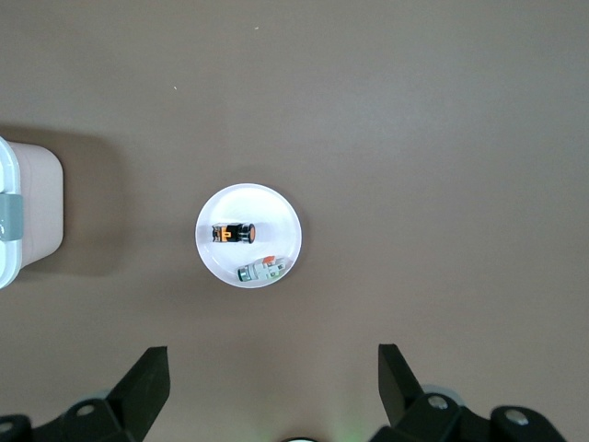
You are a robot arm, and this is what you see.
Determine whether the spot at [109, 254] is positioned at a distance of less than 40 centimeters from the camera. No.
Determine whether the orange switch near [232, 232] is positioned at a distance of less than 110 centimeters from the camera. Yes.
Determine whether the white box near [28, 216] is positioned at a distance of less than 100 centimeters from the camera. Yes.
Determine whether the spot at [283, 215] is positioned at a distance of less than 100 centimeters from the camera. Yes.
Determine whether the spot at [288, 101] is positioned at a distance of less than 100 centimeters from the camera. Yes.
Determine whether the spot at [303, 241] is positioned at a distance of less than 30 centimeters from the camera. No.
